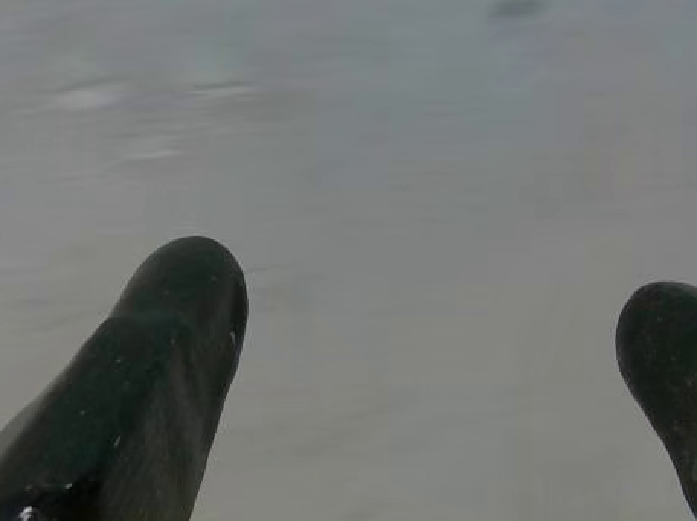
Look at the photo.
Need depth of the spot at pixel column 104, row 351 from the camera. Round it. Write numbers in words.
seven centimetres
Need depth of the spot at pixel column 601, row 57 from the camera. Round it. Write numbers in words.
twenty-three centimetres
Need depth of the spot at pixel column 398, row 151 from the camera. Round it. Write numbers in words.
twenty-four centimetres
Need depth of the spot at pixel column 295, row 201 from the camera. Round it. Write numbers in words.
twenty-five centimetres
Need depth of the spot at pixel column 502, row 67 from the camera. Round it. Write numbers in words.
twenty-three centimetres
